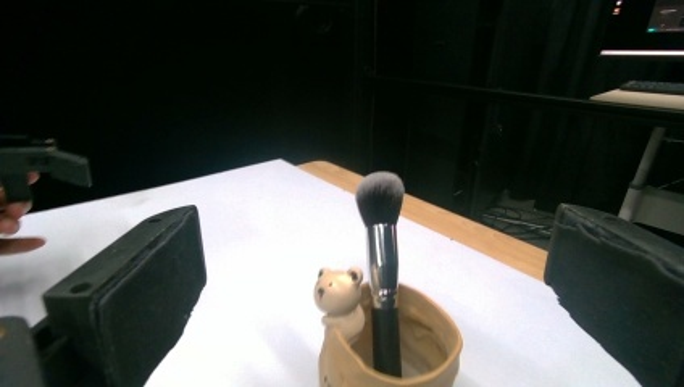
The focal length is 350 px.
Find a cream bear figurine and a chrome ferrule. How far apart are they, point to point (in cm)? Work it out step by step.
Cream bear figurine: pixel (337, 284), depth: about 19.2 cm
Chrome ferrule: pixel (383, 258), depth: about 21.4 cm
Offset across the image: about 2.9 cm
Depth offset = 21.4 - 19.2 = 2.2 cm
Distance = sqrt(offset across the image^2 + depth offset^2) = sqrt(2.9^2 + 2.2^2) = 3.6 cm
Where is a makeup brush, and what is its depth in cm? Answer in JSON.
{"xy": [381, 187], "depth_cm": 22.3}
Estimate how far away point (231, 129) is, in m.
1.006
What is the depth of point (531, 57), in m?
1.704
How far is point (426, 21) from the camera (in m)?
1.488
